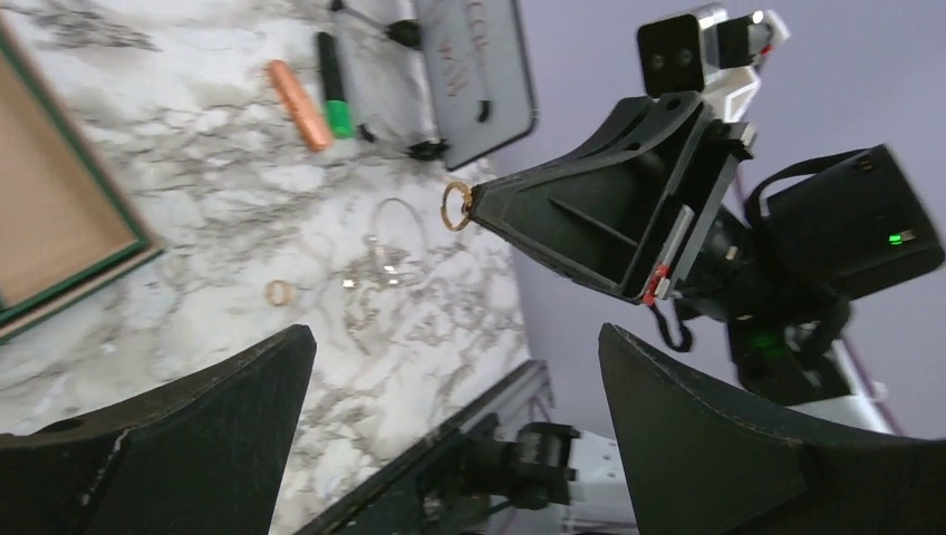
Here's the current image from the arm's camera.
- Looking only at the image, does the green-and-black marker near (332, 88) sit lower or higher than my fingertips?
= higher
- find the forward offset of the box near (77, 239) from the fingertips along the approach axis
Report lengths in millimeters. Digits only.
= 92
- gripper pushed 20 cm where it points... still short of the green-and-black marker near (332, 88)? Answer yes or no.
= yes
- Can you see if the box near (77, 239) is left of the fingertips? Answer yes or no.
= yes
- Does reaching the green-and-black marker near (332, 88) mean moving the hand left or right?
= left
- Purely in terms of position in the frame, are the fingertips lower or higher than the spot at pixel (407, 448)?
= higher
